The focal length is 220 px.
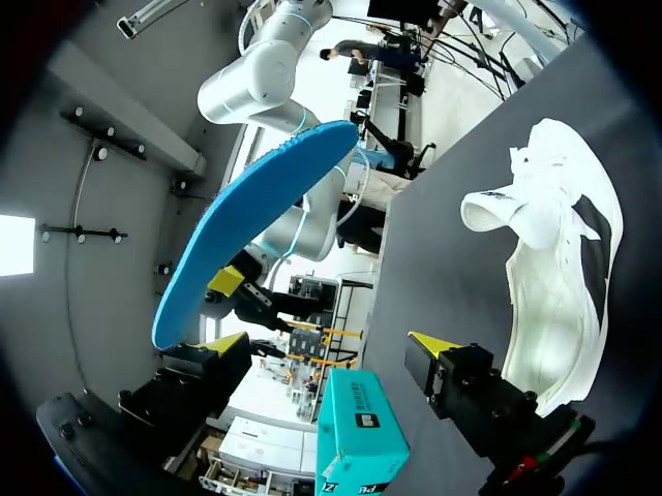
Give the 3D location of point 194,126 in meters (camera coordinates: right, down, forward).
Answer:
(-2.112, -2.000, 2.532)

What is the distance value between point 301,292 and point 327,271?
61.2 centimetres

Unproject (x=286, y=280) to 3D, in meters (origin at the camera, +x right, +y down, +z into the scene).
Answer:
(-0.636, 0.402, 3.172)

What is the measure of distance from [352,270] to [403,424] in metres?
2.91

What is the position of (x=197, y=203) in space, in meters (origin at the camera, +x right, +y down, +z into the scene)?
(-1.973, -0.753, 2.780)

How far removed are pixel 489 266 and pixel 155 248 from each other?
3.47 m

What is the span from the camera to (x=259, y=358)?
322.0 cm

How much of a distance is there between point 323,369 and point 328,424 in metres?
2.26

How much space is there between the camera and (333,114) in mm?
3227

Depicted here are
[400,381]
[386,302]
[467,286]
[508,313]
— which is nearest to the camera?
[508,313]

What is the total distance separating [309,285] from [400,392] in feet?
7.89

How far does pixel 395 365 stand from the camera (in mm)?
529

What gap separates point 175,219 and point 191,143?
123.9 cm

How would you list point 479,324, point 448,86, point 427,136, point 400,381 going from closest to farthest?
point 479,324
point 400,381
point 448,86
point 427,136

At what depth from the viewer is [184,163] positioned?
216.7 cm

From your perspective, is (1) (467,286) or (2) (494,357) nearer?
(2) (494,357)

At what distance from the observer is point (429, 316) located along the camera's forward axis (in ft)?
1.40

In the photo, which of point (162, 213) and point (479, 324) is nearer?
point (479, 324)

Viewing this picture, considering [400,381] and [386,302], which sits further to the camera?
[386,302]

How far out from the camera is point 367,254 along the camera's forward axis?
9.482 feet

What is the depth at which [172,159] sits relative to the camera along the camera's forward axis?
1951 mm

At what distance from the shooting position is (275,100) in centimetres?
29.4

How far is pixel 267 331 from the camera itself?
322.3cm
